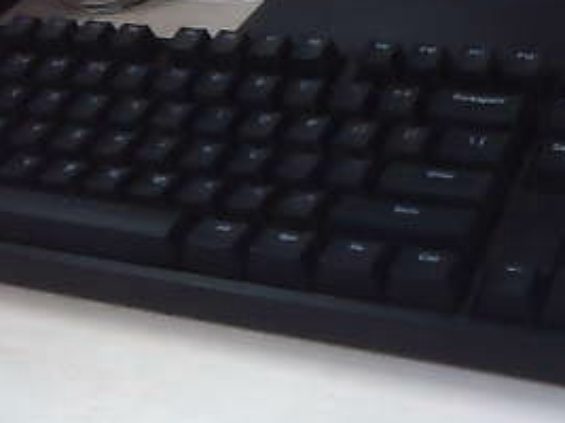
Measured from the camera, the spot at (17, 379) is 32.7 cm away.
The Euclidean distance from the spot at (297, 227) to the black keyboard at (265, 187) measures 2.3 cm.
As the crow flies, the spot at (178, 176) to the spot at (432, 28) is 18.0 cm.
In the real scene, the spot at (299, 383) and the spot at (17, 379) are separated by 9.6 cm, point to point.
